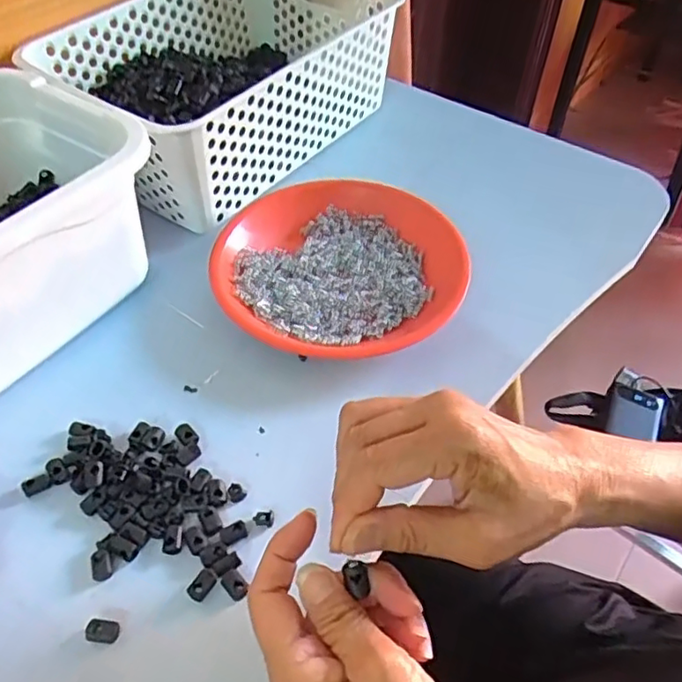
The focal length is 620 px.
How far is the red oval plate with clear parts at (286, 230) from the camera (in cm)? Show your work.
Endpoints: (209, 267), (471, 267)
Physical size ~ 20.8 cm
Apparent size = 471 - 209 = 262 px
Depth = focal length * physical size / apparent size = 620 * 20.8 / 262 = 49.2 cm
